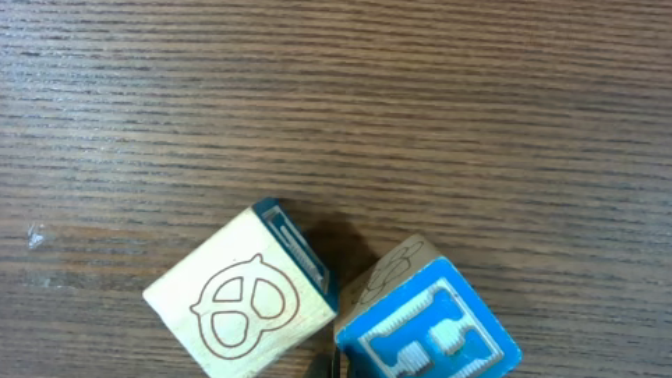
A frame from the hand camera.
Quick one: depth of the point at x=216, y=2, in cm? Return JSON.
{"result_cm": 11.9}
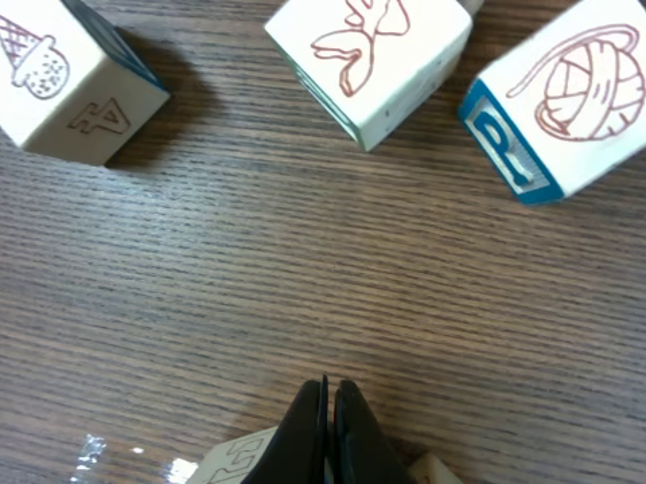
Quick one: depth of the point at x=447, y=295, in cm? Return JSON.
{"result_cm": 11.3}
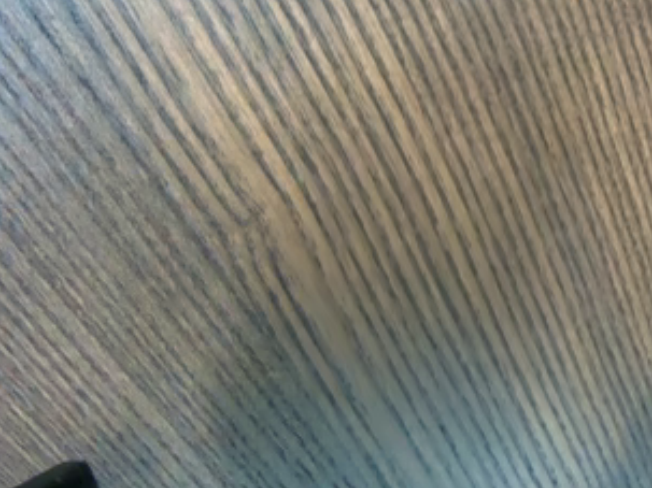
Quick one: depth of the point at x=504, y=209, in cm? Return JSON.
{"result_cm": 11.9}
